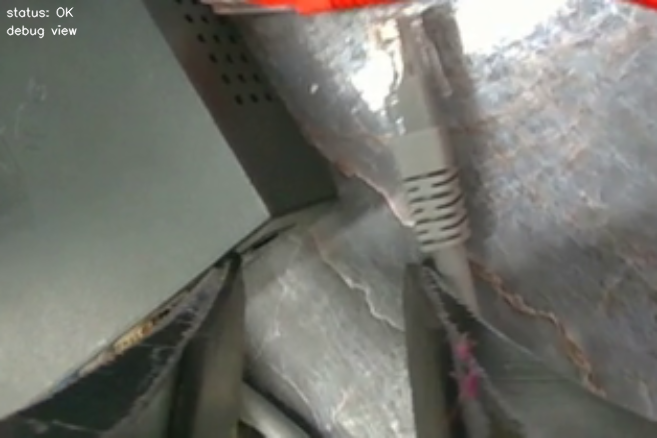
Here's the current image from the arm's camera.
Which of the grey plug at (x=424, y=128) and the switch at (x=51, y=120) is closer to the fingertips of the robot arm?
The grey plug
